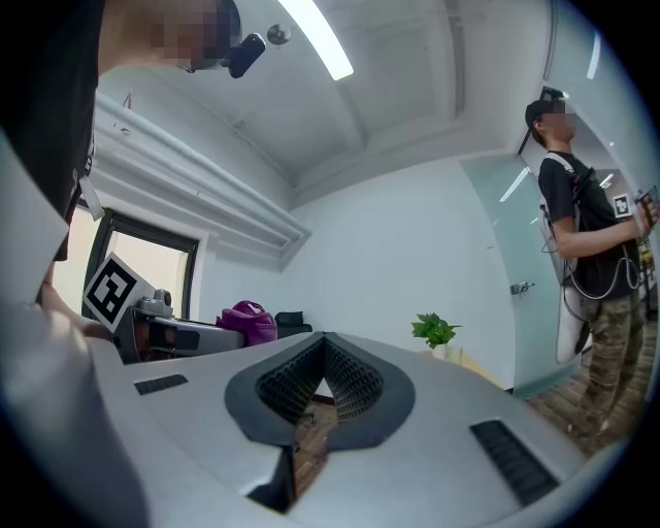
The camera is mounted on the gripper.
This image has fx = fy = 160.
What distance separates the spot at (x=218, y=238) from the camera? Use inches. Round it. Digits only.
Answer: 52
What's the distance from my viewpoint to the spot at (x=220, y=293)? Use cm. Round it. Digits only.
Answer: 132
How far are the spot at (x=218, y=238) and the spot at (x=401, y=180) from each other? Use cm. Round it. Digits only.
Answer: 201
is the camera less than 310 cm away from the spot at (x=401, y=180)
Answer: Yes.
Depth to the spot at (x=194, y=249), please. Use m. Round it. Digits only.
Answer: 1.28
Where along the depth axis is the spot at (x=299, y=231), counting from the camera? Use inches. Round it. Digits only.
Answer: 76
